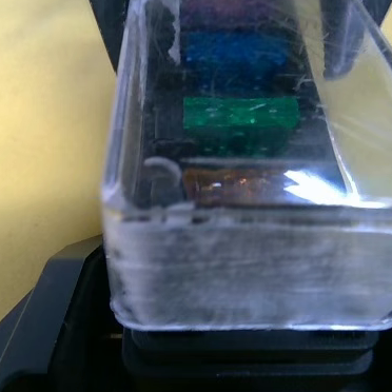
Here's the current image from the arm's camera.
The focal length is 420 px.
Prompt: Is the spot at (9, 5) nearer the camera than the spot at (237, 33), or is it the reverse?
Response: spot at (237, 33)

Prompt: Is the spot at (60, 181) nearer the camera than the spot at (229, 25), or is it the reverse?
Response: spot at (229, 25)

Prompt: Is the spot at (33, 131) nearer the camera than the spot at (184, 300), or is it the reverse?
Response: spot at (184, 300)

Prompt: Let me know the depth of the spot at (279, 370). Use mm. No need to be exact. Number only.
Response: 64

